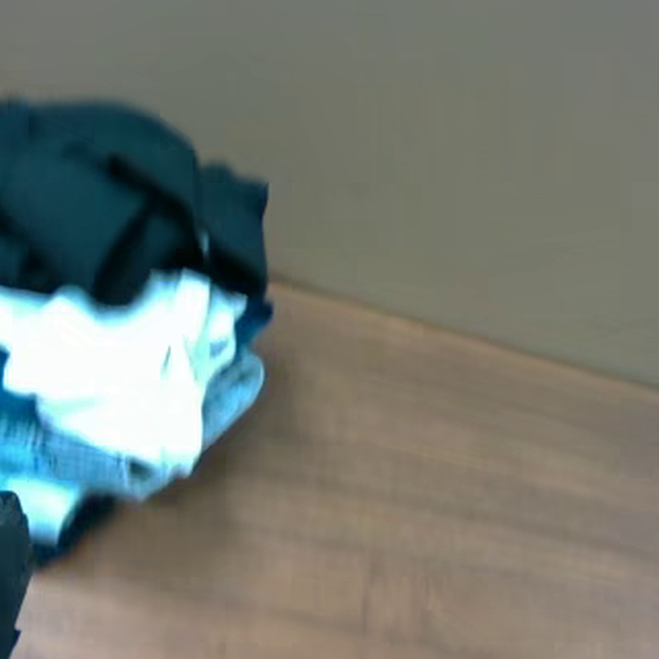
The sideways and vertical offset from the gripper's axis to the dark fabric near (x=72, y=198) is 13.9cm to the left and 2.9cm down.
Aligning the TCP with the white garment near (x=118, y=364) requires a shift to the left.
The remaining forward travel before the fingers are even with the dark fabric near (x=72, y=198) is 23.9cm.
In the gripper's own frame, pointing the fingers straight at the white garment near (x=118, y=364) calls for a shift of 11.1cm to the left and 9.3cm down.
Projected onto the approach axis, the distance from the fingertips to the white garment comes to 18.9cm.
